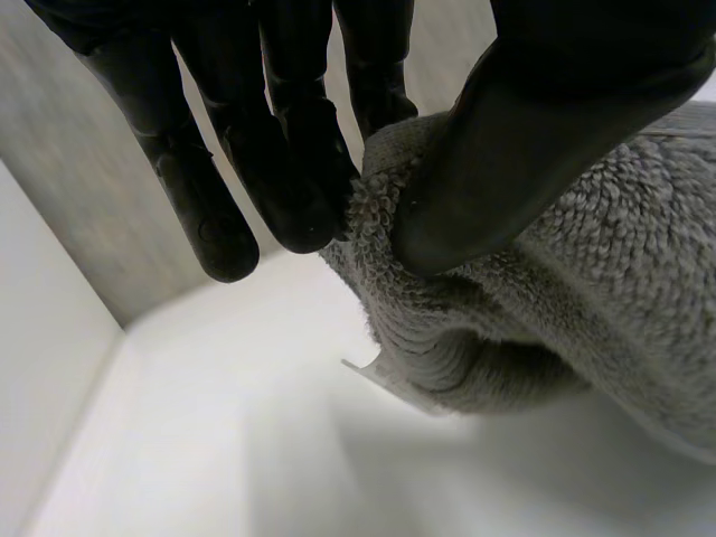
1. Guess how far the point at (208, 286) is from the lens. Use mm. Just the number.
682
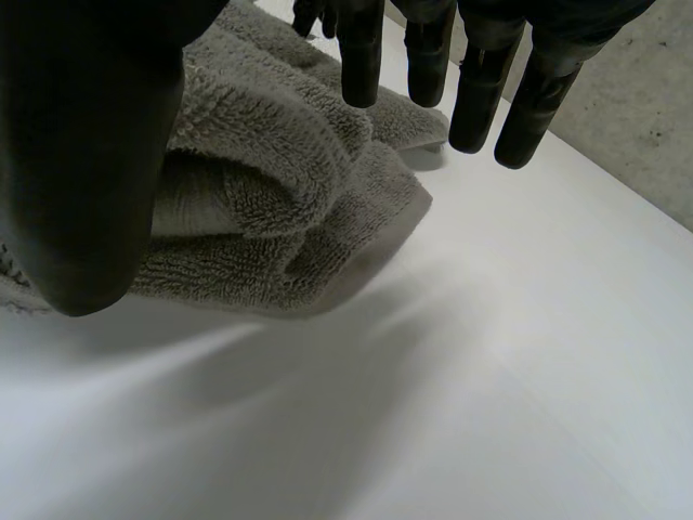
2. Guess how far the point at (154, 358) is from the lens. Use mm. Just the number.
173
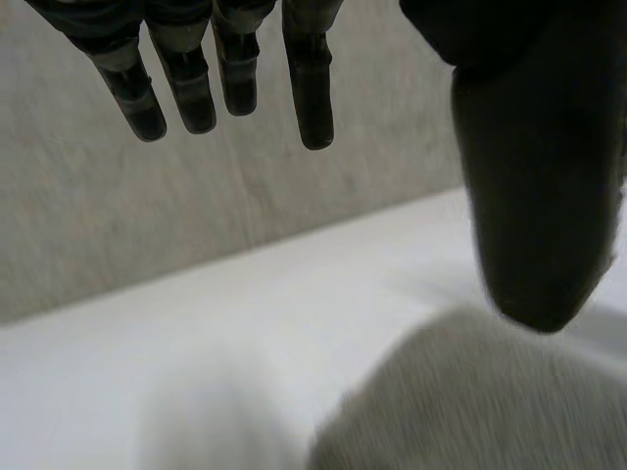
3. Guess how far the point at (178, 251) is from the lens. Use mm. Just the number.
647
